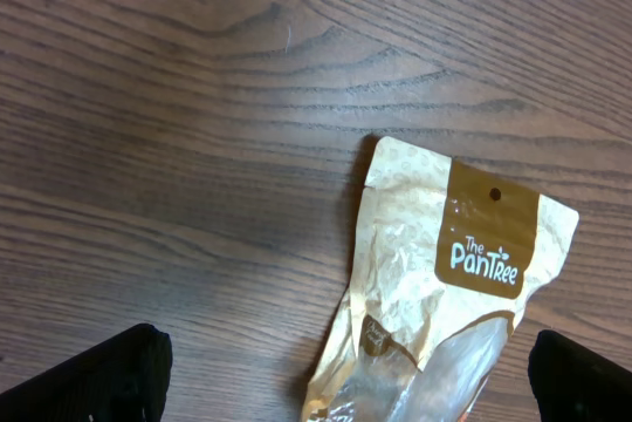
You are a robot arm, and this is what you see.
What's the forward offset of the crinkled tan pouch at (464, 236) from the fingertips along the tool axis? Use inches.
4.2
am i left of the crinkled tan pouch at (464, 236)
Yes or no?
yes
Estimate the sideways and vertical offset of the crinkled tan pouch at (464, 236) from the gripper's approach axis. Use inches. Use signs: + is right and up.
(2.5, -1.1)
